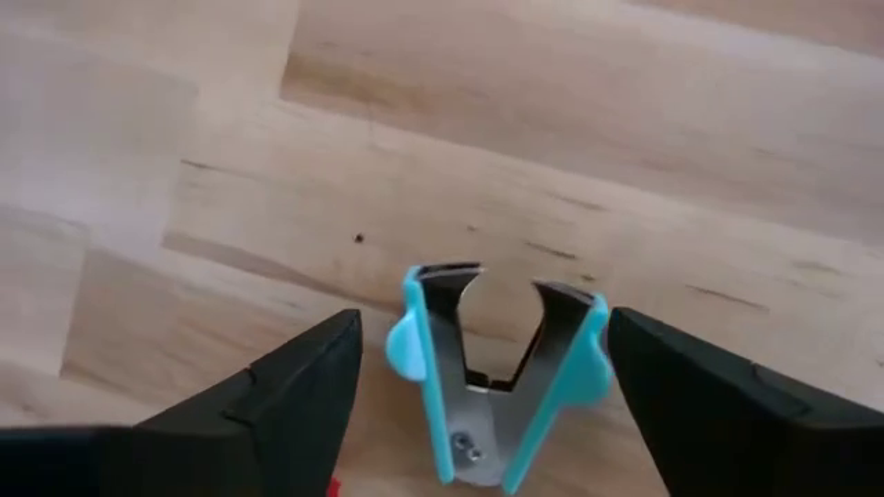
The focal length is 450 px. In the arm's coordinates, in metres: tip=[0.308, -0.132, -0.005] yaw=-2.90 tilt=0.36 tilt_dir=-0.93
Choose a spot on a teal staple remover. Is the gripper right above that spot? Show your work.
Teal staple remover: pixel (489, 414)
Going straight down, the gripper lands at: (494, 320)
Error right in the picture ≈ 0.001 m
Error up in the picture ≈ -0.019 m
Picture right, in the arm's axes = (cos(yaw), sin(yaw)) = (cos(-2.90), sin(-2.90)) = (-0.971, -0.239)
Picture up, in the arm's axes = (-sin(yaw), cos(yaw)) = (0.239, -0.971)
Move = error right × picture right + error up × picture up = 0.001 × (-0.971, -0.239) + (-0.019) × (0.239, -0.971) = (-0.006, 0.018) m
Goal = tip + move = (0.308, -0.132) + (-0.006, 0.018) = (0.302, -0.114) m
Distance to move = √((-0.006)² + 0.018²) = 0.019 m
Lined up (within 0.02 m)? 0.019 < 0.02, so yes
